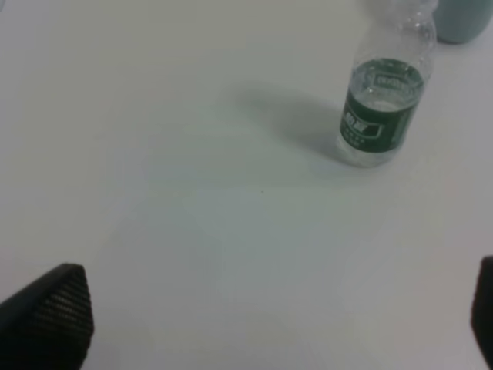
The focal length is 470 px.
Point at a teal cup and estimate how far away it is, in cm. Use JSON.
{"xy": [461, 19], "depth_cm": 48.4}
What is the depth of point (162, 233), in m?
0.37
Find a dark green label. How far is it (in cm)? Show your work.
Position in the image: (387, 85)
Edges: (348, 95), (411, 116)
Apparent span = √((411 - 348)² + (116 - 95)²) = 66 px
True span ≈ 5.2 cm
Distance = focal length × true span / apparent span = 470 × 5.2 / 66 = 37.0 cm
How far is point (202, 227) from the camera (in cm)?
37.4
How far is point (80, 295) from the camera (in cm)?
11.8
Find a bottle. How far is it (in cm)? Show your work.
Position in the image: (393, 67)
Edges: (352, 72), (424, 89)
Apparent span = √((424 - 352)² + (89 - 72)²) = 74 px
True span ≈ 5.3 cm
Distance = focal length × true span / apparent span = 470 × 5.3 / 74 = 33.7 cm
